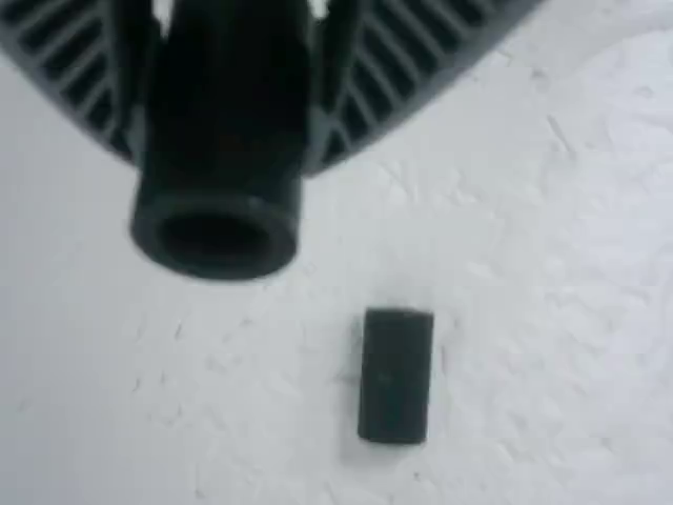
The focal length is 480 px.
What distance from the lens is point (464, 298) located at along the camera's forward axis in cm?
25.4

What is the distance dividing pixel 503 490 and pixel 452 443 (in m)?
0.034

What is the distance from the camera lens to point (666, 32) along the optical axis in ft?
0.855

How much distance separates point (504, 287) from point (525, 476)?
0.096 m

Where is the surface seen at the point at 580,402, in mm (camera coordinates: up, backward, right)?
(-81, -247, 129)

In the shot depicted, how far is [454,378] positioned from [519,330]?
0.042 metres

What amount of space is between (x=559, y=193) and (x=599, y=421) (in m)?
0.120

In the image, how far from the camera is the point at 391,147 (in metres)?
0.263

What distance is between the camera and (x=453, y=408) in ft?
0.820

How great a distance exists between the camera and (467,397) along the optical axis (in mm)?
250

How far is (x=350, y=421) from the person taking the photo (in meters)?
0.252

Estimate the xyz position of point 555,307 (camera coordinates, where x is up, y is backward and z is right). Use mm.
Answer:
(-33, -251, 118)

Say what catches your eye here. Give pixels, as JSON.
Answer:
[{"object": "black sleeve", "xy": [216, 210]}]

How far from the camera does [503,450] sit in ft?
0.810

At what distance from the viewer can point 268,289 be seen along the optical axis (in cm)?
25.9
